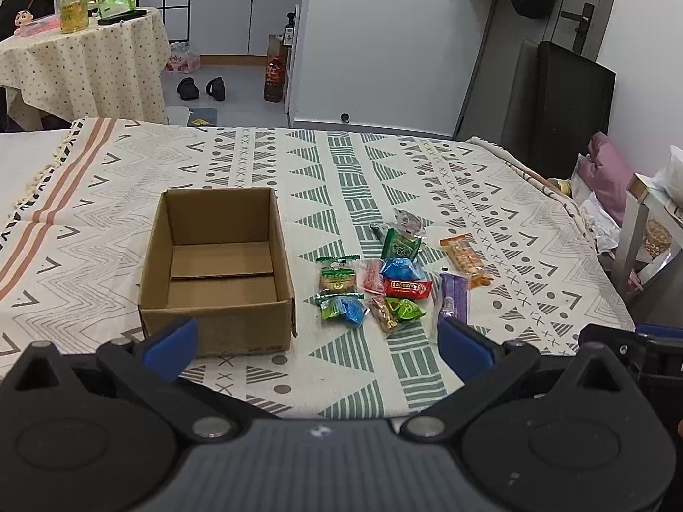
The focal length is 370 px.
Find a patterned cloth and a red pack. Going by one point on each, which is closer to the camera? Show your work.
Patterned cloth: at (60, 276), depth ≈ 43.5 cm
Red pack: at (393, 287), depth ≈ 49.0 cm
Comparison: 43.5 < 49.0
Answer: patterned cloth
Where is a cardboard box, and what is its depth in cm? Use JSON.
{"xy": [215, 267], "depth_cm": 48.4}
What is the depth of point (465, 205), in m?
0.70
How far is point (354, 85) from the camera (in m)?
1.72
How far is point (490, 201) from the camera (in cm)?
71.7
